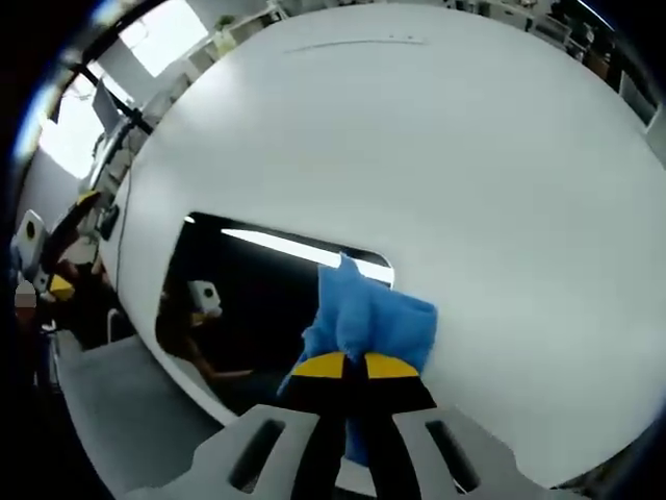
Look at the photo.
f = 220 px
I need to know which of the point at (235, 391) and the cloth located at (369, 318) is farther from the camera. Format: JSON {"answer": "point at (235, 391)"}
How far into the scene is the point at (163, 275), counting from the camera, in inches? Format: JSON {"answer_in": 7.7}
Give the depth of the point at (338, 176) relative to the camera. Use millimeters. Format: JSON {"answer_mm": 171}
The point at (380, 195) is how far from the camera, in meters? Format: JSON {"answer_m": 0.158}
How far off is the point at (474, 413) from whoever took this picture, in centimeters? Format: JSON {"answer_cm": 10.0}
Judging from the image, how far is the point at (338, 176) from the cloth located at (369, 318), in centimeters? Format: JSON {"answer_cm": 11.6}
